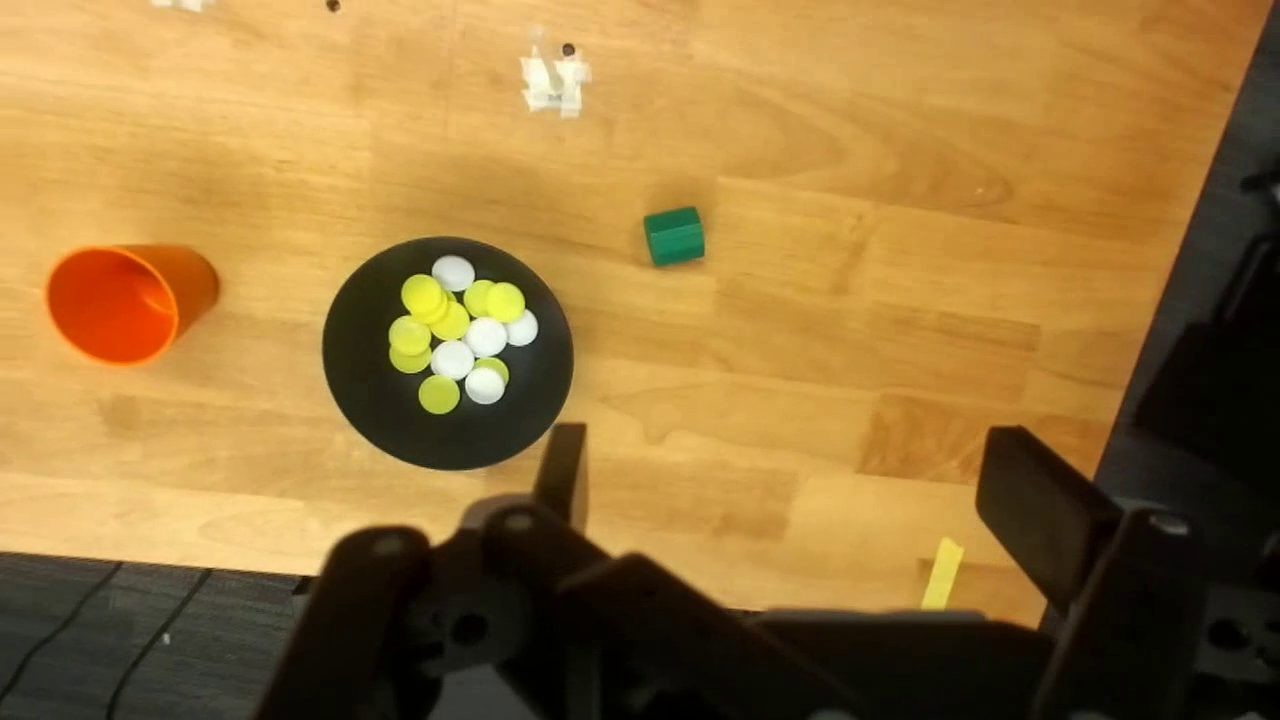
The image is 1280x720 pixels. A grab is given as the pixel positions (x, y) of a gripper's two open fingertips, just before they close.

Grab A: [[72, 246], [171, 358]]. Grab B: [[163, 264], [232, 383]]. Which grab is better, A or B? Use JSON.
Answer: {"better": "A", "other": "finger_hits_object"}

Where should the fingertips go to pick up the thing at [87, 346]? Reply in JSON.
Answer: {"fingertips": [[95, 235], [171, 359]]}

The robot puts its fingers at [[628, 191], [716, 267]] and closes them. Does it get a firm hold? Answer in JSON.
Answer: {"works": true}

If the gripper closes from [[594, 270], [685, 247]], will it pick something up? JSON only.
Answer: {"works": false, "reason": "finger_hits_object"}

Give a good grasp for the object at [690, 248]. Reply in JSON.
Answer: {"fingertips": [[632, 243], [710, 224]]}

